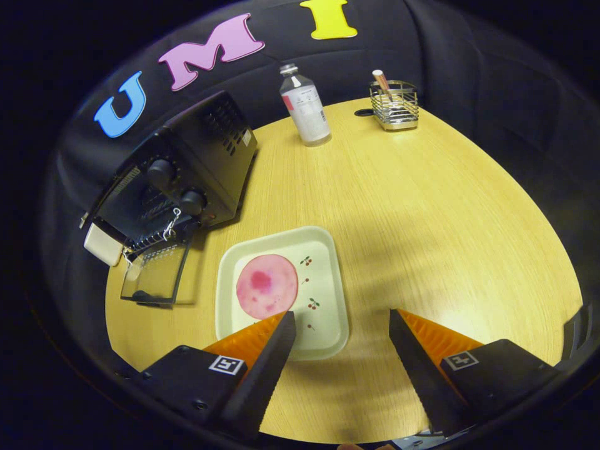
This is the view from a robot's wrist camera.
Prompt: Can you tell how far the black toaster oven at (x=183, y=174) is from the camera?
(A) 44cm
(B) 22cm
Response: (B)

Prompt: Which one is more distant from the lens: the pale square tray at (x=327, y=294) or the point at (x=231, y=192)?
(A) the pale square tray at (x=327, y=294)
(B) the point at (x=231, y=192)
Response: (B)

Prompt: What distance is there between the pale square tray at (x=327, y=294) and the black toaster oven at (x=183, y=174)?
(A) 23cm
(B) 53cm
(C) 35cm
Response: (A)

Prompt: What's the depth of the point at (x=335, y=120) in this frame?
(A) 43cm
(B) 23cm
Response: (A)

Prompt: How far is the round wooden table at (x=420, y=206) from where the picture was taken?
(A) 20cm
(B) 11cm
Response: (A)

Prompt: How far apart, point to point, are the point at (x=345, y=376) and the round wooden table at (x=420, y=206)?
(A) 45cm
(B) 22cm
(C) 92cm
Response: (B)

